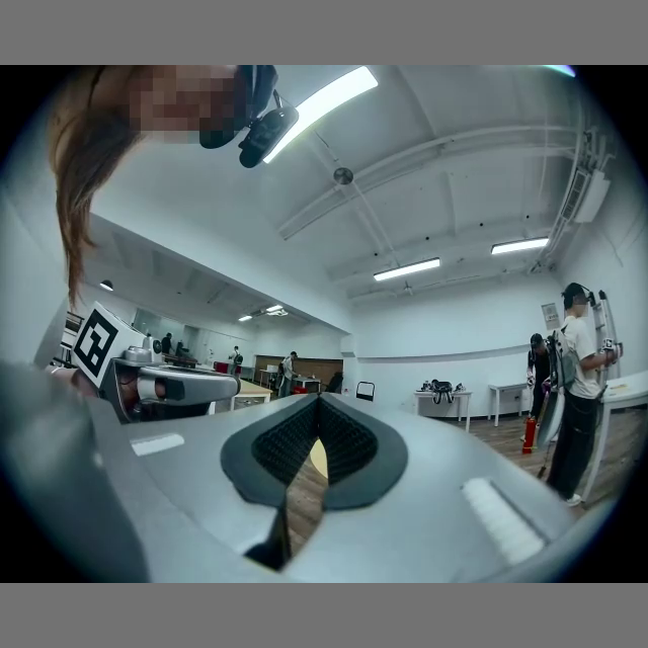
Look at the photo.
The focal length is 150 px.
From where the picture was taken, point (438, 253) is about 2.18 m away.
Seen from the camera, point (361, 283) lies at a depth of 3.54 m.
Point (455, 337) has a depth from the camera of 2.46 m.
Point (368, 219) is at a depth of 2.07 m.
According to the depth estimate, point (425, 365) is 2.73 m from the camera.
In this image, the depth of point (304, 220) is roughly 2.14 m.
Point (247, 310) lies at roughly 5.52 m from the camera.
